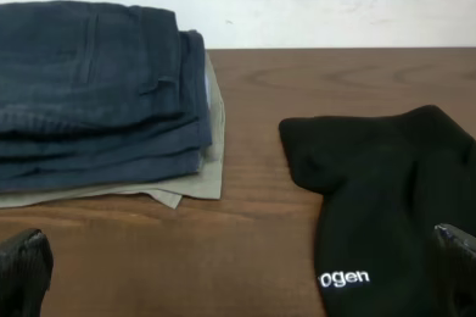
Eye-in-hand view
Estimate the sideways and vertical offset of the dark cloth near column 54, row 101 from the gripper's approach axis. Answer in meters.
0.155 m to the left, 0.069 m down.

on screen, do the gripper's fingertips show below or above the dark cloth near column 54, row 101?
Below.

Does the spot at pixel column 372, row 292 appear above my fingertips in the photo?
No.

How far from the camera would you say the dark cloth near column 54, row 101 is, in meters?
~0.330 m.

